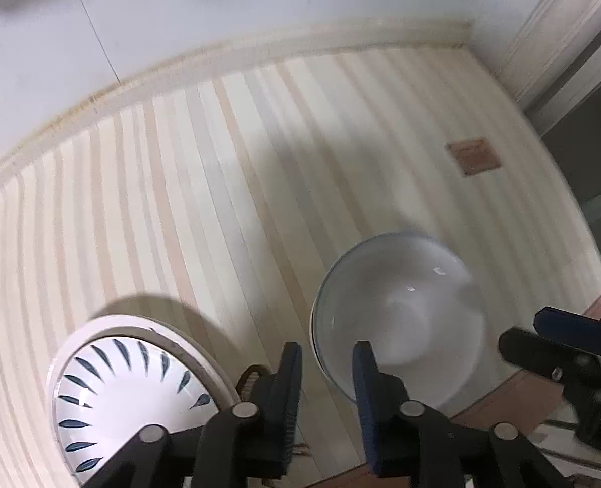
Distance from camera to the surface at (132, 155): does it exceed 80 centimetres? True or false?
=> false
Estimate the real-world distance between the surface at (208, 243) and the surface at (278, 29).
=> 27.9 centimetres
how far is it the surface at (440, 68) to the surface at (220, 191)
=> 36.8 centimetres
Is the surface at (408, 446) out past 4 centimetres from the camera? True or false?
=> true
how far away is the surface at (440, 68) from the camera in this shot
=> 38.1 centimetres
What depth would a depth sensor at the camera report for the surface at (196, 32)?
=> 28.5 centimetres
